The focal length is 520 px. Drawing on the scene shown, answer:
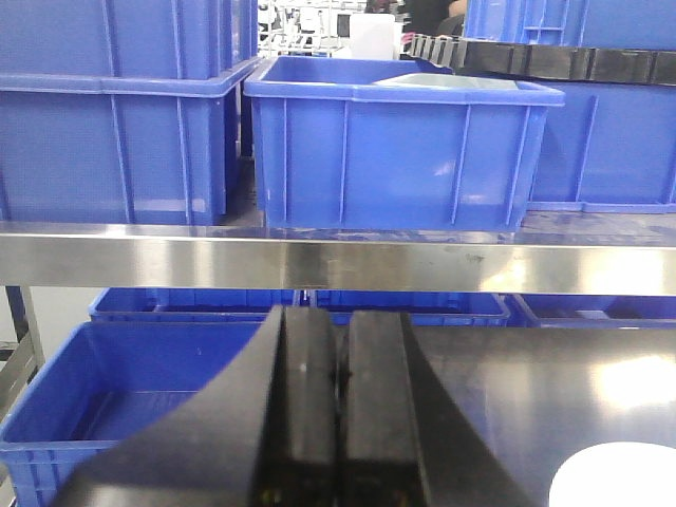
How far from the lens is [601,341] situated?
0.588 meters

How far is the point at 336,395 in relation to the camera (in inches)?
3.60

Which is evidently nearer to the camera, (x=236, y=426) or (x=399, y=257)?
(x=236, y=426)

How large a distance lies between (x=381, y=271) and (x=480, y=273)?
0.109 m

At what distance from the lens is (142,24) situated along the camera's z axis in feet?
1.732

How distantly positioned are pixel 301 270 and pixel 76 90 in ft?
0.967

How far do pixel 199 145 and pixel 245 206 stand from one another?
12.6cm

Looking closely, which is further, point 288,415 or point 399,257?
point 399,257

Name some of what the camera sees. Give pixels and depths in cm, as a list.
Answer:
- shelf [317, 259]: 56.6 cm

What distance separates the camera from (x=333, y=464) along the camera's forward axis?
0.078 meters

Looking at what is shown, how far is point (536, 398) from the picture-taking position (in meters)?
0.501

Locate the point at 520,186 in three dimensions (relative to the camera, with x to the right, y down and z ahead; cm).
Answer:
(22.8, -5.1, 61.3)

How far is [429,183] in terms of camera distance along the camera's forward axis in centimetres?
60.7

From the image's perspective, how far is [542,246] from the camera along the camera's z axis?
569 millimetres

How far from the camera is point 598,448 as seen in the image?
41.1 centimetres

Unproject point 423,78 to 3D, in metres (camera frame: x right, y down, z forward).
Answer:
(0.120, -0.187, 0.645)

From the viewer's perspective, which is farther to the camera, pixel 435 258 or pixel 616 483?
pixel 435 258

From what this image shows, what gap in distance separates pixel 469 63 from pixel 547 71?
0.100 m
